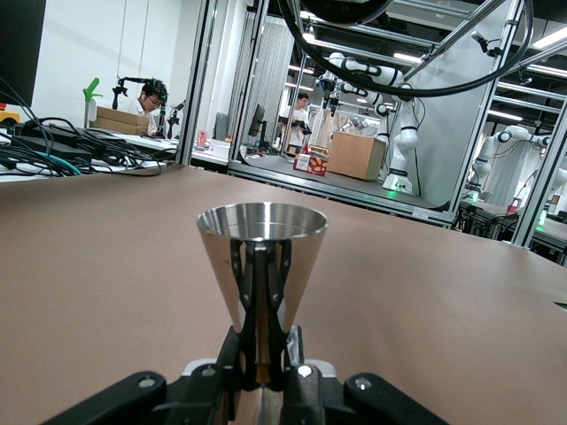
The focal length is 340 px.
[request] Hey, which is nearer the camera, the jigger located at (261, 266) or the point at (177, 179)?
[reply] The jigger located at (261, 266).
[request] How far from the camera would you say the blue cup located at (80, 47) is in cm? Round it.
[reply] Not in frame.
